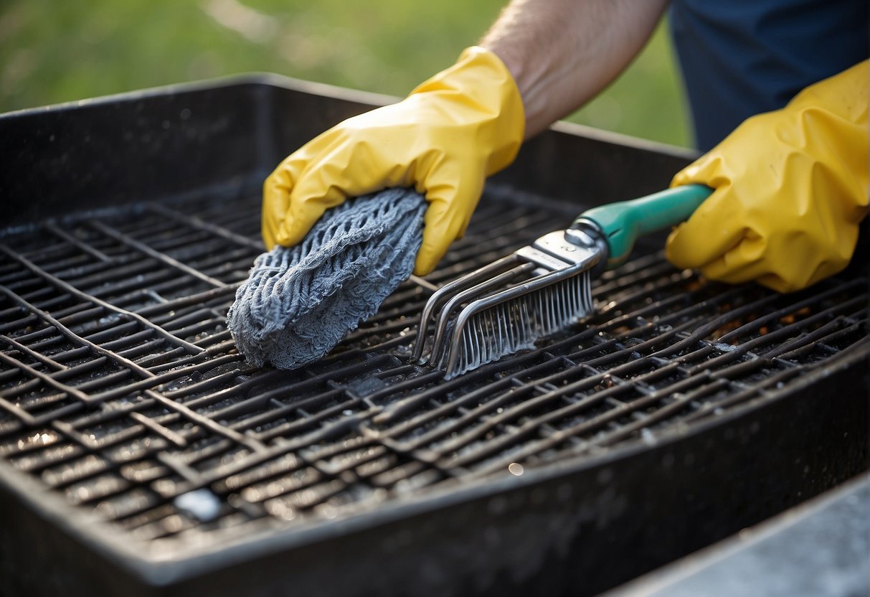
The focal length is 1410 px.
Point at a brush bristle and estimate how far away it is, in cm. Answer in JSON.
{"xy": [520, 322], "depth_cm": 82.6}
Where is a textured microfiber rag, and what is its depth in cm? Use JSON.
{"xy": [326, 278], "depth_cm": 79.2}
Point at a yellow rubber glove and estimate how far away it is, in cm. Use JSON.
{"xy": [407, 154], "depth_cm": 86.3}
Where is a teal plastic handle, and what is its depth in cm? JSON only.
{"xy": [644, 216], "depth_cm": 88.3}
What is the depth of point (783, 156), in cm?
88.0
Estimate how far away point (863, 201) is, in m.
0.888
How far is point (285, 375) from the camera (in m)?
0.796
